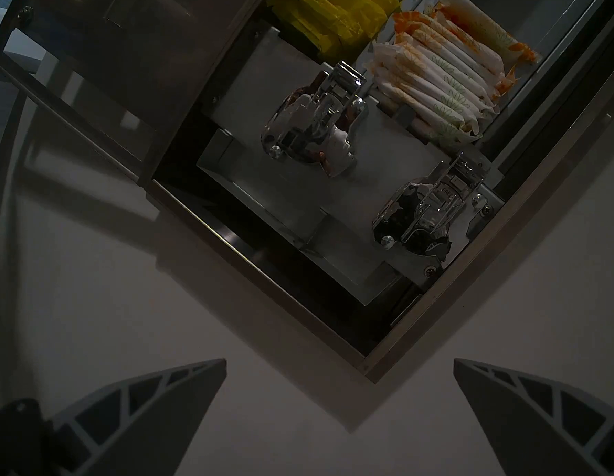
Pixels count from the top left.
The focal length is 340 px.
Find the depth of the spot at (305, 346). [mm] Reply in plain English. The spot at (305, 346) has a depth from the camera of 366 mm.
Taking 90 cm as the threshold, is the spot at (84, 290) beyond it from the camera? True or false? false
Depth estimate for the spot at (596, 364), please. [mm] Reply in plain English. From the lens, the spot at (596, 364) is about 278 mm away.
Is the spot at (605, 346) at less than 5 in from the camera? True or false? false
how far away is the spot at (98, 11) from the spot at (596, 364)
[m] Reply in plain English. The direct distance between the spot at (596, 364) and the spot at (98, 11) works out to 0.636 m.
